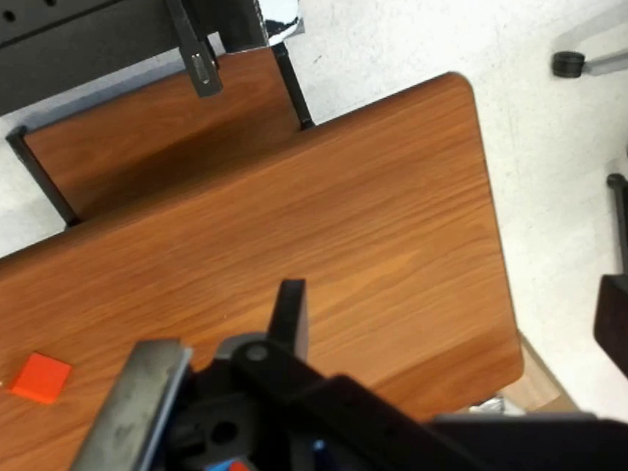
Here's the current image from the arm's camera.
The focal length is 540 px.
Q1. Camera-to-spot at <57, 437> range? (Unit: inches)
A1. 17.7 in

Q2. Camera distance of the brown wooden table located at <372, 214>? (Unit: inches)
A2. 16.1 in

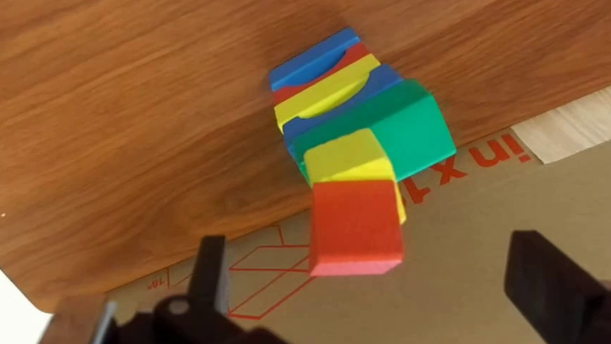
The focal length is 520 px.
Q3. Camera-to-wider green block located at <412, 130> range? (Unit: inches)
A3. 8.4 in

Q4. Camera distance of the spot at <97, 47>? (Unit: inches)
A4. 12.7 in

